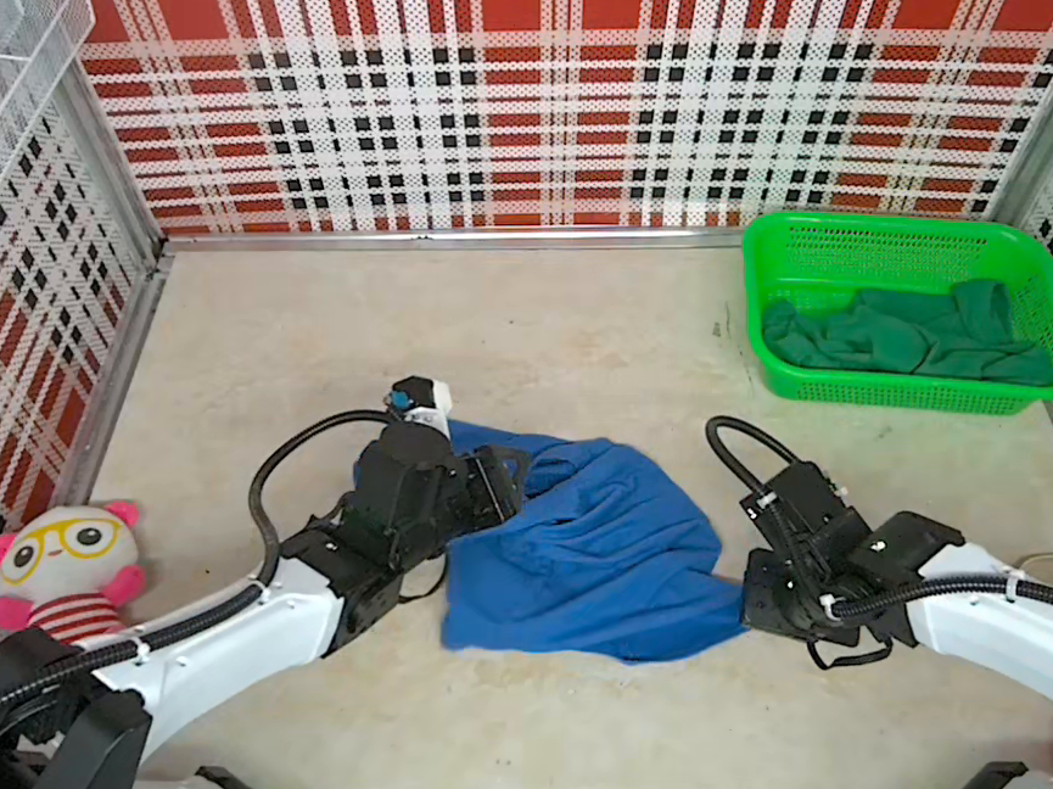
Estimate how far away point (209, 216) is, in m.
1.26
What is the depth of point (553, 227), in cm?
130.0
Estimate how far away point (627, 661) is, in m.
0.85
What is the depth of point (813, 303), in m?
1.15
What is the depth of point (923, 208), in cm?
123.1
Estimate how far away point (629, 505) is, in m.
0.95
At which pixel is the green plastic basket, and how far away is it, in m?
(790, 258), 1.145 m
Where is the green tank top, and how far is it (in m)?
(964, 333), 1.109 m
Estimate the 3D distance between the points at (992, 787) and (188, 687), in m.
0.58
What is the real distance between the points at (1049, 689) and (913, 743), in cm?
35.4
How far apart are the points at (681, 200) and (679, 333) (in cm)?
22.4
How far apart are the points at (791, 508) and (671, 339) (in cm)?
47.6
